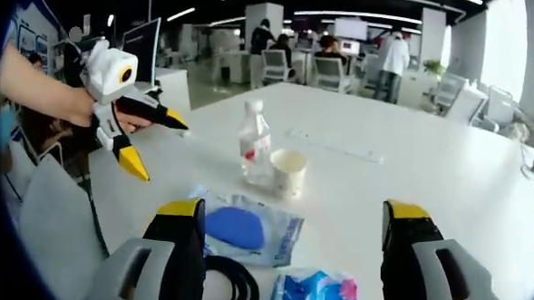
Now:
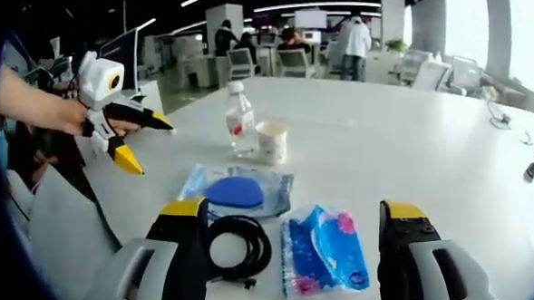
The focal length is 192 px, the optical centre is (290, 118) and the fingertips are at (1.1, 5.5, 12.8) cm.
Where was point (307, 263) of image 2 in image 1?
out of view
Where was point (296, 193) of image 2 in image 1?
[301, 248]
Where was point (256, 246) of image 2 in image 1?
[242, 293]
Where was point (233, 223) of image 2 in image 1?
[224, 263]
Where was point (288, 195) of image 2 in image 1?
[292, 246]
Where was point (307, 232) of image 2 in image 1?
[303, 293]
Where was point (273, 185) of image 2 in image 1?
[278, 228]
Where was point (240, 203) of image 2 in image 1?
[237, 242]
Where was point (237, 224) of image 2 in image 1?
[227, 265]
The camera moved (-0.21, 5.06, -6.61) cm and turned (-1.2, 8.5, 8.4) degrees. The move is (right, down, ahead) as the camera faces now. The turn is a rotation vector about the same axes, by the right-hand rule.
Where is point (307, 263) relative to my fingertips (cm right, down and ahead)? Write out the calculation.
In image 1: out of view, so can't triangulate
Estimated depth ~ 19.4 cm
Right of the camera ~ 2.2 cm
Down from the camera ~ 18.7 cm
From the fingertips = (right, down, depth) - fingertips = (2.2, 18.7, 19.4) - (1.1, 5.5, 12.8) = (1.1, 13.2, 6.6) cm
Between the fingers? no
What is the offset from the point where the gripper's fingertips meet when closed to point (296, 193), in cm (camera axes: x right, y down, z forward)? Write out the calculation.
In image 1: (301, 248)
Lens distortion: too large to triangulate
Estimated depth ~ 33.0 cm
Right of the camera ~ 1.2 cm
Down from the camera ~ 13.7 cm
From the fingertips = (right, down, depth) - fingertips = (1.2, 13.7, 33.0) - (1.1, 5.5, 12.8) = (0.1, 8.2, 20.2) cm
Between the fingers? no
